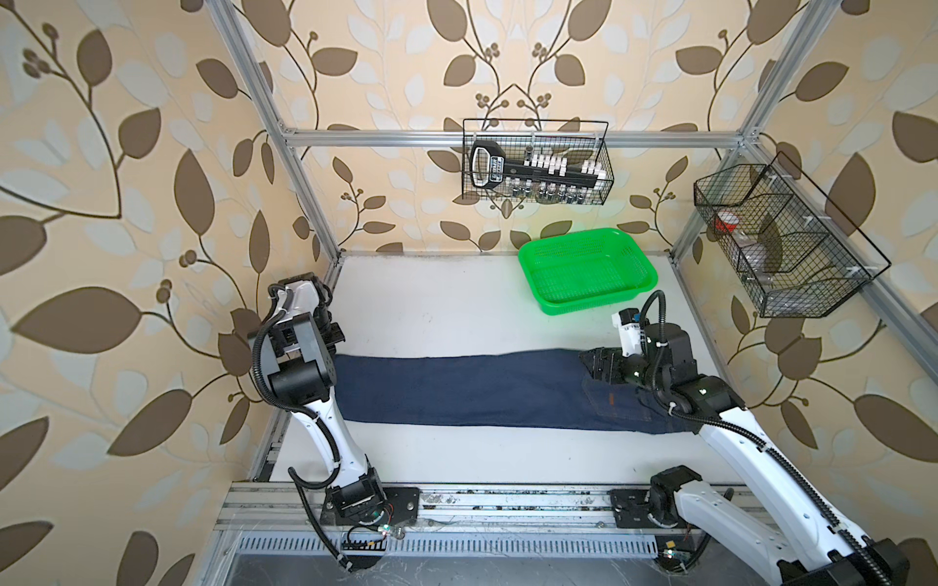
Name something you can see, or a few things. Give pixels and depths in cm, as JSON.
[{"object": "green perforated plastic basket", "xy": [568, 272], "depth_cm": 117.4}, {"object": "aluminium frame structure", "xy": [287, 140], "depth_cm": 93.2}, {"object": "red capped clear bottle", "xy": [727, 221], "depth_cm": 82.3}, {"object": "black handheld tool in basket", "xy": [489, 168], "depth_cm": 86.7}, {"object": "aluminium base rail", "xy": [266, 519], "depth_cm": 74.1}]
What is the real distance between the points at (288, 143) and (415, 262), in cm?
49.1
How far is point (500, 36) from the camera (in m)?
0.775
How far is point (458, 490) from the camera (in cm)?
78.5
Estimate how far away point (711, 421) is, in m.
0.501
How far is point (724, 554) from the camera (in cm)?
70.3
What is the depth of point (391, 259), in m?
1.218
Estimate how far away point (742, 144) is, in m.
0.929
